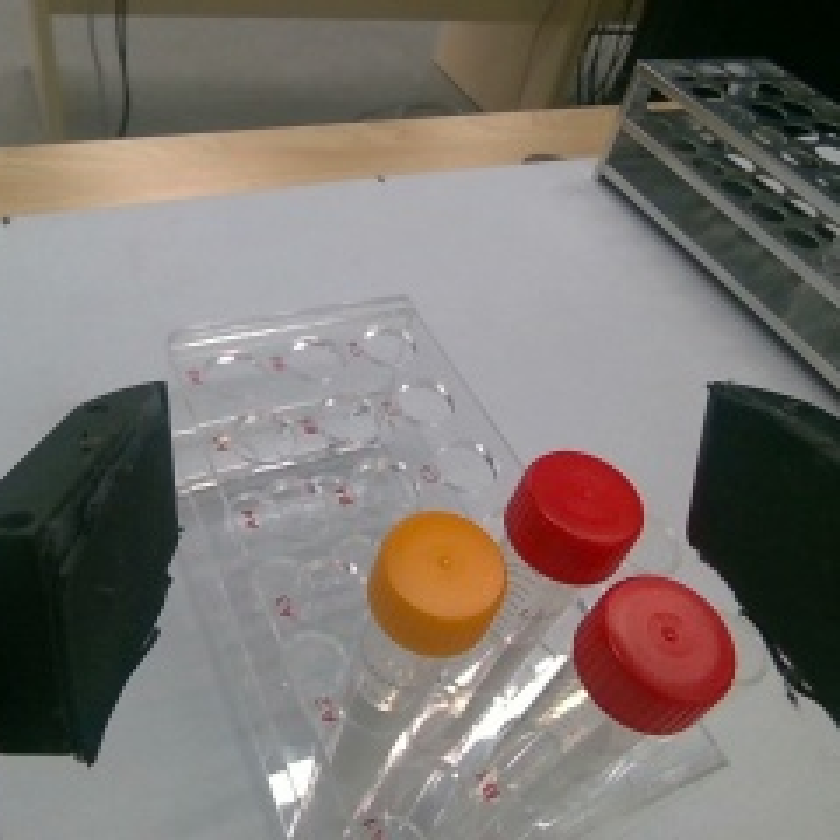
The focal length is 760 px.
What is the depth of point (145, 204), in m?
0.381
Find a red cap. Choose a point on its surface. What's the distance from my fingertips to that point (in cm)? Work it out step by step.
Where the fingertips would meet: at (424, 433), depth ≈ 11.2 cm
Red cap: at (575, 512), depth ≈ 12.2 cm
Ahead = object depth - fingertip depth = 12.2 - 11.2 = 1.0 cm
Right of the fingertips ≈ 2.5 cm
Down from the fingertips ≈ 1.3 cm
Total distance = √(ahead² + right² + down²) = √(1.0² + 2.5² + 1.3²) = 3.0 cm
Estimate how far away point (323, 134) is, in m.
0.500
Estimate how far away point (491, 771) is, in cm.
14.9
